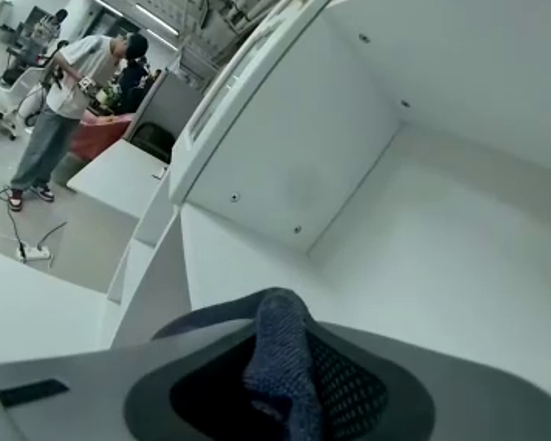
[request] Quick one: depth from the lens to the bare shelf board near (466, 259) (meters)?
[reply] 0.233 meters
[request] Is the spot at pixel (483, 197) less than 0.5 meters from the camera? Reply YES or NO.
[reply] YES
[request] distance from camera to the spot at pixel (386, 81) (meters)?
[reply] 0.288 meters
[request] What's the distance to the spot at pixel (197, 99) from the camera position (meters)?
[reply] 2.178 meters
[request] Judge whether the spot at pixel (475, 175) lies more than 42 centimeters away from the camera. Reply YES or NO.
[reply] NO
